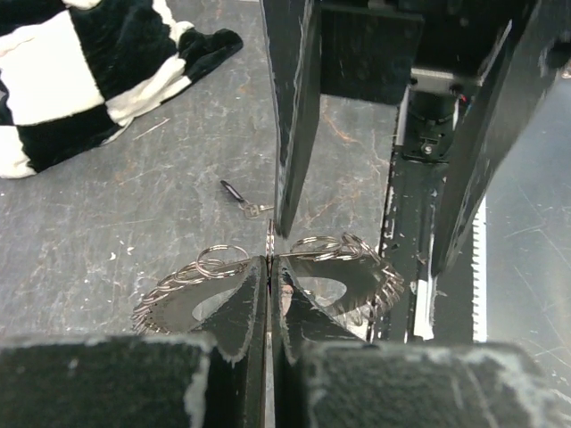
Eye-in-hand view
Distance, point column 170, row 271 to point column 146, row 239? Measure in millimeters. Answer: 64 millimetres
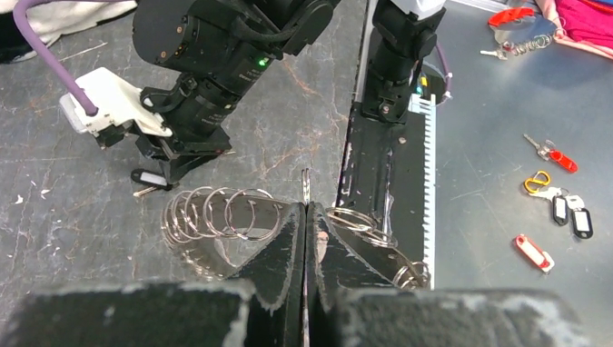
Distance, point column 172, row 121 to point column 7, row 104? Measure in millimeters. Answer: 279 millimetres
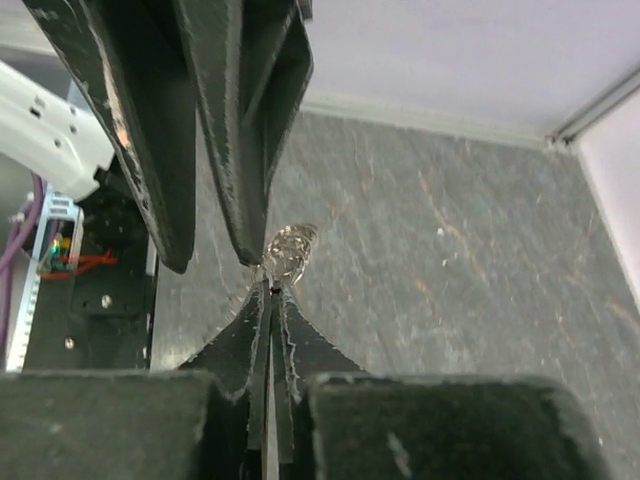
Distance, point column 182, row 71 to point column 630, row 415? Measure in millimeters. Answer: 719 millimetres
